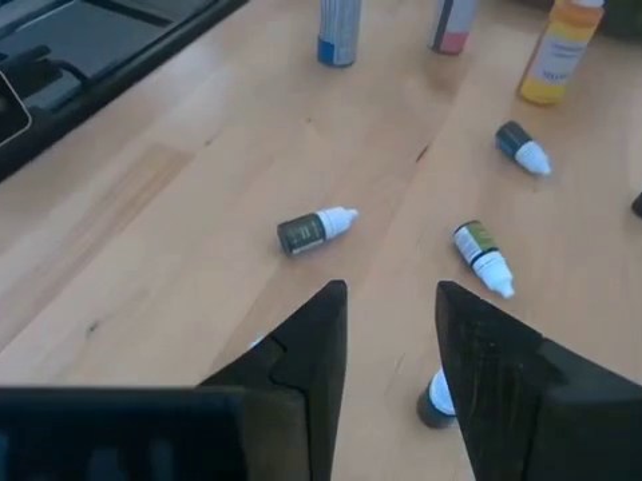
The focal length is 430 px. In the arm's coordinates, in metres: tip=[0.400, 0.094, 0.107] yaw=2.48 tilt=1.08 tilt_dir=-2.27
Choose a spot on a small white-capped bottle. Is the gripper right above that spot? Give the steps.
Small white-capped bottle: at (312, 229)
Spot straight below the gripper: (351, 444)
Error right in the picture ≈ -0.024 m
Error up in the picture ≈ 0.108 m
Picture right, in the arm's axes = (cos(yaw), sin(yaw)) = (cos(2.48), sin(2.48)) = (-0.789, 0.614)
Picture up, in the arm's axes = (-sin(yaw), cos(yaw)) = (-0.614, -0.789)
Move = error right × picture right + error up × picture up = -0.024 × (-0.789, 0.614) + 0.108 × (-0.614, -0.789) = (-0.047, -0.100) m
New position = tip + move = (0.400, 0.094) + (-0.047, -0.100) = (0.353, -0.006) m
Distance to move = √((-0.047)² + (-0.100)²) = 0.110 m
Lined up (within 0.02 m)? 0.110 ≥ 0.02, so no
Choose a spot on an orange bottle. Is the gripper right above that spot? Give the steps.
Orange bottle: at (573, 42)
Spot straight below the gripper: (351, 444)
Error right in the picture ≈ 0.157 m
Error up in the picture ≈ 0.263 m
Picture right, in the arm's axes = (cos(yaw), sin(yaw)) = (cos(2.48), sin(2.48)) = (-0.789, 0.614)
Picture up, in the arm's axes = (-sin(yaw), cos(yaw)) = (-0.614, -0.789)
Move = error right × picture right + error up × picture up = 0.157 × (-0.789, 0.614) + 0.263 × (-0.614, -0.789) = (-0.285, -0.111) m
New position = tip + move = (0.400, 0.094) + (-0.285, -0.111) = (0.115, -0.017) m
Distance to move = √((-0.285)² + (-0.111)²) = 0.306 m
Lined up (within 0.02 m)? 0.306 ≥ 0.02, so no
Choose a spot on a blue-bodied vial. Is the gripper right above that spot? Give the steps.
Blue-bodied vial: at (339, 46)
Spot straight below the gripper: (351, 444)
Error right in the picture ≈ -0.016 m
Error up in the picture ≈ 0.298 m
Picture right, in the arm's axes = (cos(yaw), sin(yaw)) = (cos(2.48), sin(2.48)) = (-0.789, 0.614)
Picture up, in the arm's axes = (-sin(yaw), cos(yaw)) = (-0.614, -0.789)
Move = error right × picture right + error up × picture up = -0.016 × (-0.789, 0.614) + 0.298 × (-0.614, -0.789) = (-0.170, -0.245) m
New position = tip + move = (0.400, 0.094) + (-0.170, -0.245) = (0.230, -0.151) m
Distance to move = √((-0.170)² + (-0.245)²) = 0.298 m
Lined up (within 0.02 m)? 0.298 ≥ 0.02, so no
